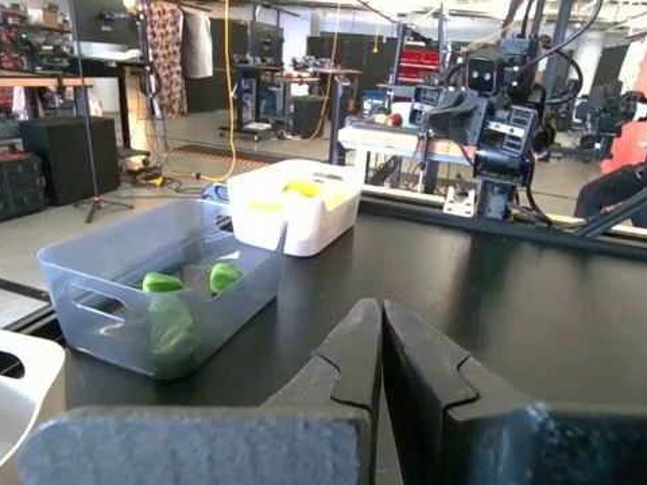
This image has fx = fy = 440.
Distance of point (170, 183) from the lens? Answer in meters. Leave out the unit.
3.772

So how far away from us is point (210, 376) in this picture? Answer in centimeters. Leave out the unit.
33.9

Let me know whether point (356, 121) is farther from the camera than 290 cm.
nope

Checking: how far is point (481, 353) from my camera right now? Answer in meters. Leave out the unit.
0.386

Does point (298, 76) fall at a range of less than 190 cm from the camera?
nope

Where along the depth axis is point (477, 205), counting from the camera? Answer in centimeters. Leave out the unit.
71.3

